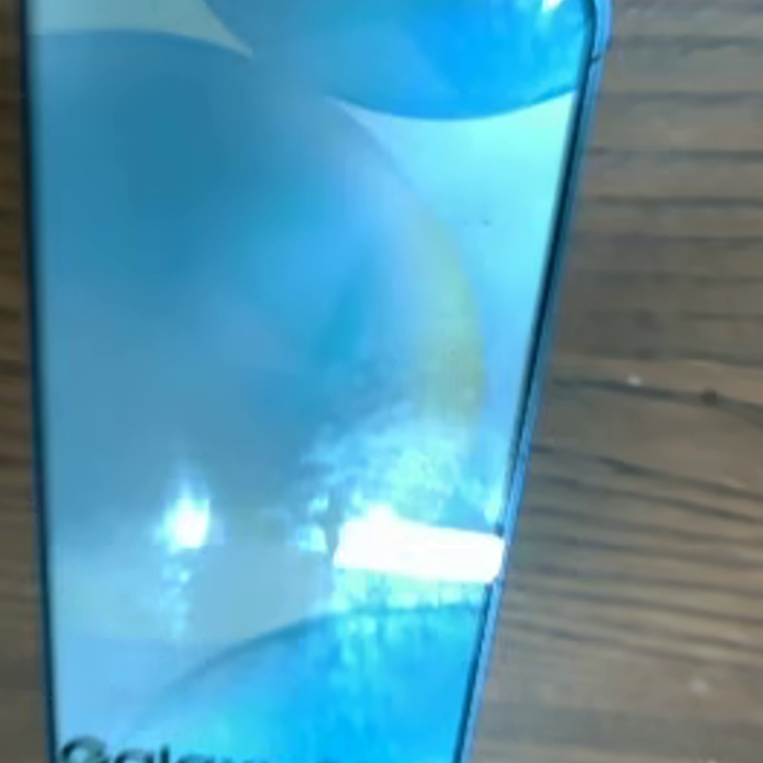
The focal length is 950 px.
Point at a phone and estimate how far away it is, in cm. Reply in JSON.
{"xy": [311, 88], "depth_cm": 12.2}
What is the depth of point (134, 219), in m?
0.131
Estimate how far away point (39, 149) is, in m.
0.129
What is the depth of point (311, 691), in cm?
16.2
